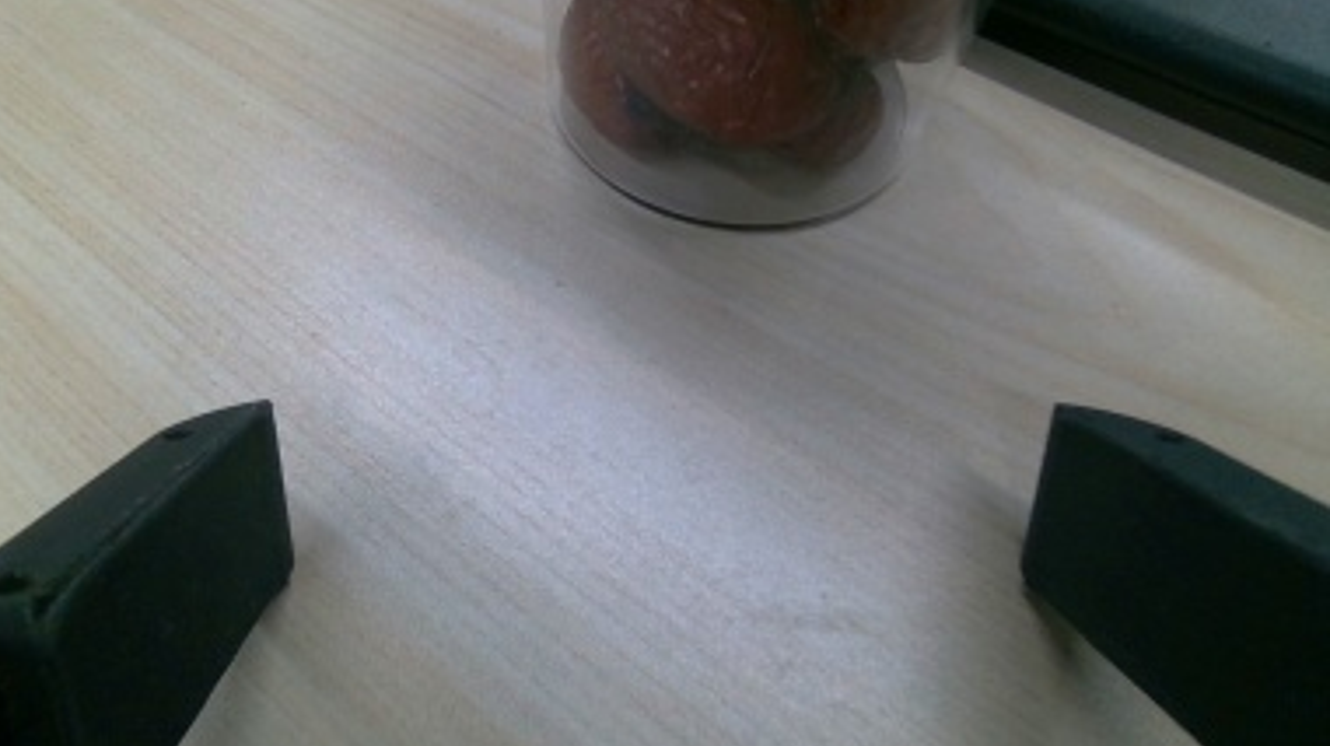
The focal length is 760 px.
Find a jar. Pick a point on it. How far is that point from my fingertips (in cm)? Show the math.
Where the fingertips would meet: pixel (647, 425), depth ~ 11.2 cm
Jar: pixel (750, 75), depth ~ 9.8 cm
Ahead = object depth - fingertip depth = 9.8 - 11.2 = -1.4 cm
Right of the fingertips ~ 1.2 cm
Down from the fingertips ~ -4.6 cm
Total distance = sqrt(ahead**2 + right**2 + down**2) = sqrt((-1.4)**2 + 1.2**2 + (-4.6)**2) = 5.0 cm
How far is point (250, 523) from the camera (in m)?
0.075
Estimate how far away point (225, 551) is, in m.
0.071
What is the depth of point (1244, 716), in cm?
6.1
